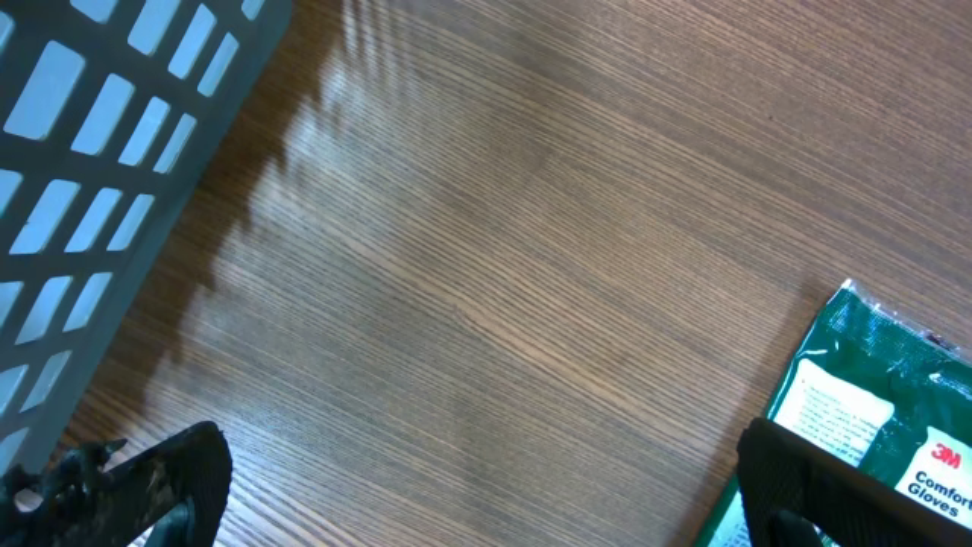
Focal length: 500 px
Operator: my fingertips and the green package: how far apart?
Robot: approx. 25.6 centimeters
